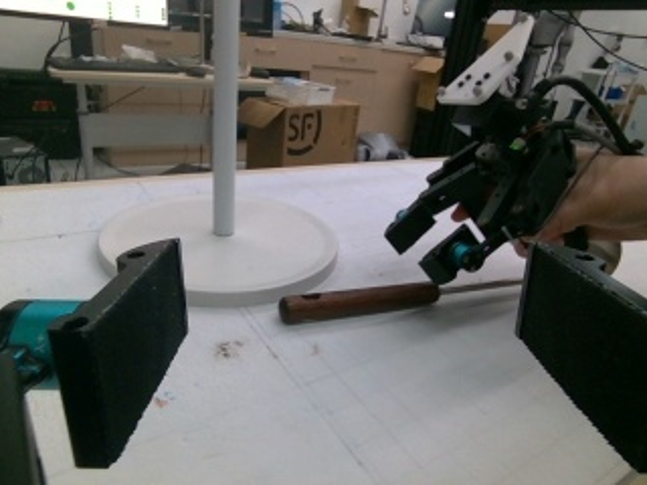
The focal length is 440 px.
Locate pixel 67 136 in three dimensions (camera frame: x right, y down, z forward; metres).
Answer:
(-1.552, -0.644, 2.598)

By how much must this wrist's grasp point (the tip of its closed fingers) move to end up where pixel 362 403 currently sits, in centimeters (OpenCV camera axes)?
(1.6, 8.3, 13.2)

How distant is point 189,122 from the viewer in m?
2.166

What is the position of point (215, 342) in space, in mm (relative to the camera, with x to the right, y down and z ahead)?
(-69, 64, 277)

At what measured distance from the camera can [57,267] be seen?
1.098 feet

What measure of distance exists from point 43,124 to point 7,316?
3052 millimetres

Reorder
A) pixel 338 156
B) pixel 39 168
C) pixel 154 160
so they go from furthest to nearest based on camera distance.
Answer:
pixel 154 160, pixel 338 156, pixel 39 168

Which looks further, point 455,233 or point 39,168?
point 39,168

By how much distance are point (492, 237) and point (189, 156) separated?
274.1 centimetres

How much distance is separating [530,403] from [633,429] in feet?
0.699

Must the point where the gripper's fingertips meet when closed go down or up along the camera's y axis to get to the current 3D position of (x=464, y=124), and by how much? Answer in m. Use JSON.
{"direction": "up", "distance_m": 0.087}

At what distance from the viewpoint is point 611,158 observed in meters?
0.297

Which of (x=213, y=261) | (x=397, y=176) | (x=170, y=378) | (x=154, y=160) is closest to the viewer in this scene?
(x=170, y=378)

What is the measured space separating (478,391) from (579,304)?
20.2 cm

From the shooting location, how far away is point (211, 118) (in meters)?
2.203

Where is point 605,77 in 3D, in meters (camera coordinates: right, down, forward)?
(3.126, -1.830, 4.931)

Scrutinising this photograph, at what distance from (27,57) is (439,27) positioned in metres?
2.980

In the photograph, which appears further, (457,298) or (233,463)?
(457,298)

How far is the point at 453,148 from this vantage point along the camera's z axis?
65.15 inches

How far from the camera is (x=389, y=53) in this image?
3.228 m

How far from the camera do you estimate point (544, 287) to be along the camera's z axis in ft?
0.314

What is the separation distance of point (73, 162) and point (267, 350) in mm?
2893

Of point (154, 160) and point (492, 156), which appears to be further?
point (154, 160)

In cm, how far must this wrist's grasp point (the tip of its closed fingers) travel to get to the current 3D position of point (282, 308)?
19.4

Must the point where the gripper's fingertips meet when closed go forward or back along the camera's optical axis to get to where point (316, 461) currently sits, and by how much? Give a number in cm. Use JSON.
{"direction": "forward", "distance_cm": 9.4}

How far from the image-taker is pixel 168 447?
0.205 metres

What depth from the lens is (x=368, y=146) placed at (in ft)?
9.221
